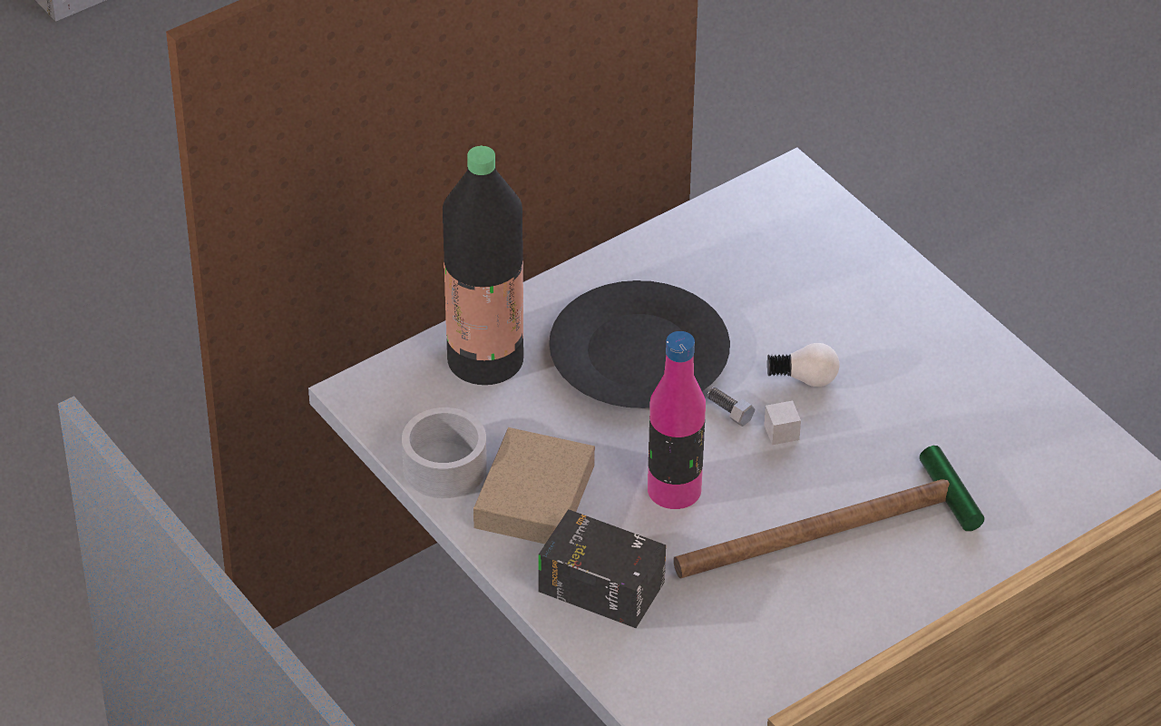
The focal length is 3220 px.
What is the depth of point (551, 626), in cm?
342.6
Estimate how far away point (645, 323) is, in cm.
374.5
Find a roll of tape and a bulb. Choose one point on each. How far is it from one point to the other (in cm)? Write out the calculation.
Roll of tape: pixel (438, 432), depth ≈ 360.1 cm
Bulb: pixel (806, 365), depth ≈ 364.9 cm
Gap across the image ≈ 42.2 cm
Depth gap = 364.9 − 360.1 = 4.8 cm
Distance = √(gap across the image² + depth gap²) = √(42.2² + 4.8²) = 42.5 cm
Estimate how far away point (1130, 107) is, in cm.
505.2
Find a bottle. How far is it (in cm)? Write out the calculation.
Pixel: (677, 428)
Opposite edges: (649, 419), (703, 421)
Apparent size = √((703 − 649)² + (421 − 419)²) = 54 px
Real size ≈ 5.8 cm
Distance from the camera = focal length × real size / apparent size = 3220 × 5.8 / 54 = 345.9 cm
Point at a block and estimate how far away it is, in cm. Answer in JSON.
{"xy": [782, 422], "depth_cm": 359.6}
